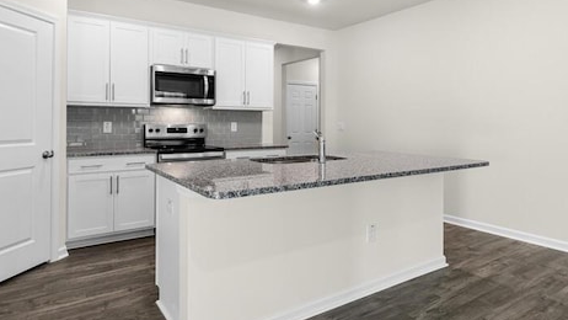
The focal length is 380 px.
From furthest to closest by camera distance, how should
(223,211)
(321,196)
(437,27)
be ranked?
(437,27), (321,196), (223,211)

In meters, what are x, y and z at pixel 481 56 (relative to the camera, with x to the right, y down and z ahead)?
(2.12, -1.12, 4.21)

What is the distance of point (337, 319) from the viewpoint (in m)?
2.28

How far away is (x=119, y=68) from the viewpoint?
12.9ft

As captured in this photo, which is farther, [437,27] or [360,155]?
[437,27]

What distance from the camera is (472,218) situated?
436 centimetres

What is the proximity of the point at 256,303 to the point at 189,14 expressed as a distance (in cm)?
379

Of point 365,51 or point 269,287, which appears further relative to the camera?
point 365,51

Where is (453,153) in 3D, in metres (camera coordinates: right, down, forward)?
(1.96, -0.08, 4.52)

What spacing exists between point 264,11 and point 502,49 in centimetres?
283

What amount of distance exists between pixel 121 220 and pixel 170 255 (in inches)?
71.1

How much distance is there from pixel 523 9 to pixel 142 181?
4.12m

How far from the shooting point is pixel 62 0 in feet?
10.5

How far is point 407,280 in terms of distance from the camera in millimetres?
2861

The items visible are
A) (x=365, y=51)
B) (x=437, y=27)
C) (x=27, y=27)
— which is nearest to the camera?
(x=27, y=27)

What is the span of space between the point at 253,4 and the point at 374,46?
1.83 m

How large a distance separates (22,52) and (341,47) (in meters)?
4.43

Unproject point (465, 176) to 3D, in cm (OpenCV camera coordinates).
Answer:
(206, 19, 444)

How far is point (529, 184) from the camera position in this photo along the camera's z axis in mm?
3858

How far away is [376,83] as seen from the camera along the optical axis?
5447mm

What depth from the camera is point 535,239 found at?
382 centimetres

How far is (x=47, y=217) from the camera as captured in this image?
3.07 metres

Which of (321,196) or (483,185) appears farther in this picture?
(483,185)
